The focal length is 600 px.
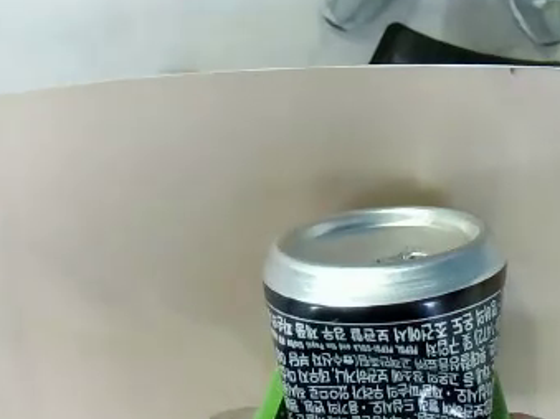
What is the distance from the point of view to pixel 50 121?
14.5 cm

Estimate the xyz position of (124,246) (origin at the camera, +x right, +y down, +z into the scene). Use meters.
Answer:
(-0.040, 0.009, 0.150)

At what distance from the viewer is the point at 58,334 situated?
157mm

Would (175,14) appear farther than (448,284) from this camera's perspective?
Yes

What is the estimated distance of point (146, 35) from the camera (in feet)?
2.833

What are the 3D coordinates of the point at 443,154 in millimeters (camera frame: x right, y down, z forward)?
(39, -13, 139)

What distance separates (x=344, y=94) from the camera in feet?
0.453

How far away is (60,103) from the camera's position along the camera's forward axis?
0.473ft

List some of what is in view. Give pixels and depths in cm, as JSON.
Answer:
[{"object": "black can", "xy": [384, 327], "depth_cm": 10.1}]

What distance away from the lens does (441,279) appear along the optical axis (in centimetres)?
10.1

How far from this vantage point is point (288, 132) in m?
0.141

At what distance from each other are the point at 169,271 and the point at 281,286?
51mm

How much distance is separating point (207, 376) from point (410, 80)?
93 mm

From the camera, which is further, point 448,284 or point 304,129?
point 304,129

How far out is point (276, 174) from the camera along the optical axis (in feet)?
0.471

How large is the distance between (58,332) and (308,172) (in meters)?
0.082

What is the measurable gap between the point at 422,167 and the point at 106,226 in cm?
8.0
